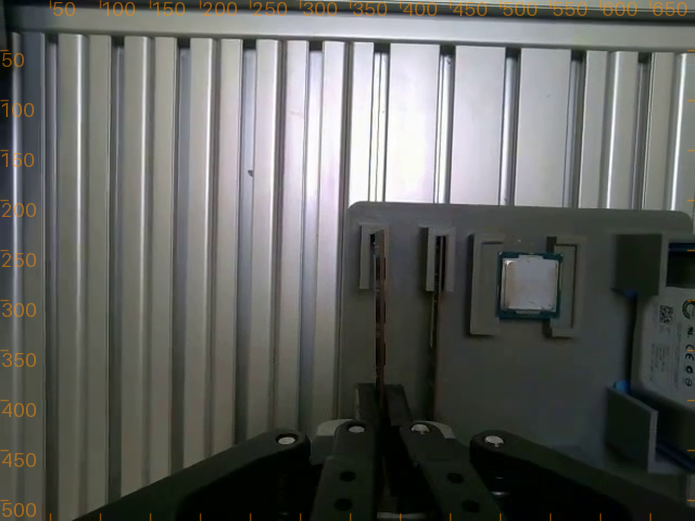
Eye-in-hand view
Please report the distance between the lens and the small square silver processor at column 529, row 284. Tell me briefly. Depth: 23.9 centimeters.
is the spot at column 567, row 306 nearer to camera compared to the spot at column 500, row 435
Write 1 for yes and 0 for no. 0
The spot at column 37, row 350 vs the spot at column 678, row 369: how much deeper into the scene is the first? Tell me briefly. The spot at column 37, row 350 sits 5.0 centimeters further back.
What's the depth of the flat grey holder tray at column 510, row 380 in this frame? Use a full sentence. The flat grey holder tray at column 510, row 380 sits about 25.4 centimeters away.
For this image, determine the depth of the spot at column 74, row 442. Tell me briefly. About 26.5 centimeters.
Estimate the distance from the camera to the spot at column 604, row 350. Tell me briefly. Looks like 25.2 centimeters.
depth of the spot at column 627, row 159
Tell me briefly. The spot at column 627, row 159 sits about 25.3 centimeters away.
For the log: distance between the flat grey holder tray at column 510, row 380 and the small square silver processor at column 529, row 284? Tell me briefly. I get 5.9 centimeters.
